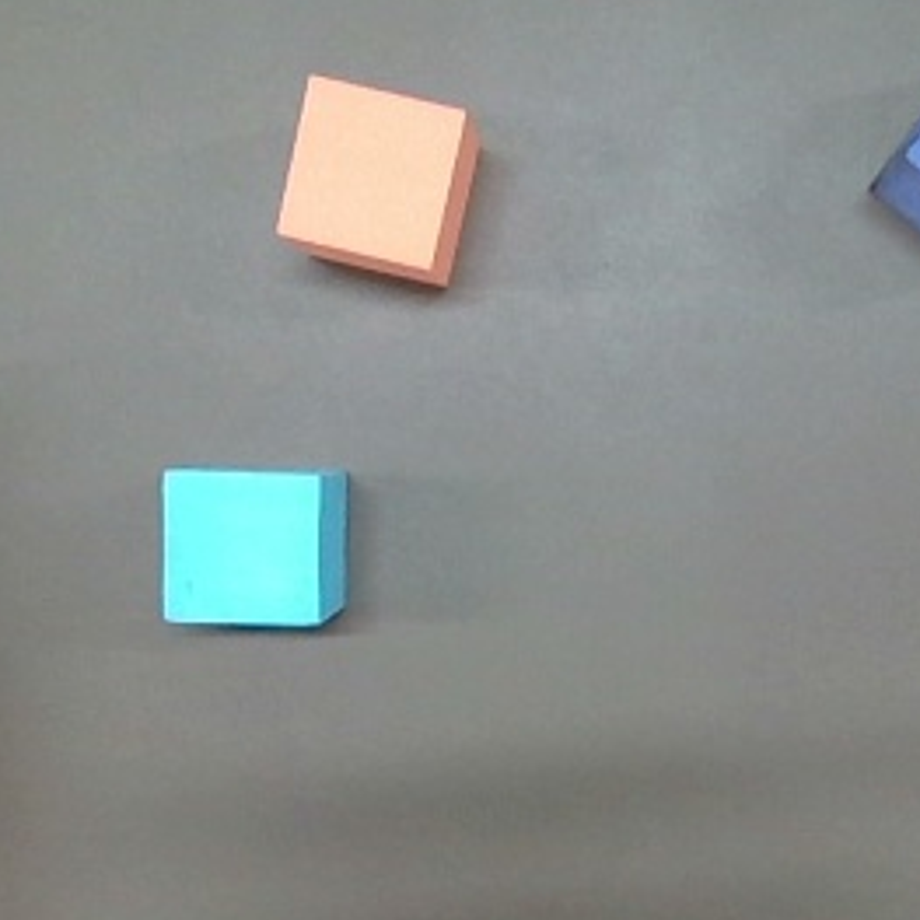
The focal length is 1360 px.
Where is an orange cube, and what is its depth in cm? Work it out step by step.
Pixel: (383, 159)
Opposite edges: (358, 269), (398, 95)
Span in pixels = √((398 − 358)² + (269 − 95)²) = 179 px
Physical span ≈ 6.5 cm
Depth = focal length × physical span ÷ span in pixels = 1360 × 6.5 ÷ 179 = 49.4 cm
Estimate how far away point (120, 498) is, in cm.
58.2
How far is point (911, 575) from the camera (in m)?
0.58
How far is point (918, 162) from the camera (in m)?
0.50
